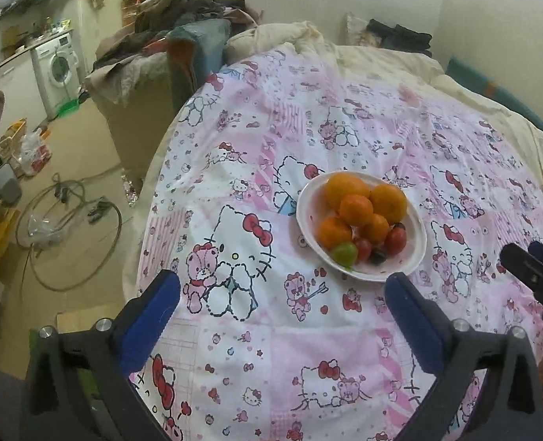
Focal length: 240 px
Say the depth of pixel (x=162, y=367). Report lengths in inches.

7.4 inches

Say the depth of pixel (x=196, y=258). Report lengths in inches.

10.4 inches

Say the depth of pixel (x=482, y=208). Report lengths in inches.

13.8 inches

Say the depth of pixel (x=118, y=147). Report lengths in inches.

31.0 inches

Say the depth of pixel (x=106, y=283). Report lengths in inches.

28.1 inches

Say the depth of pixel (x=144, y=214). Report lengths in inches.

14.2 inches

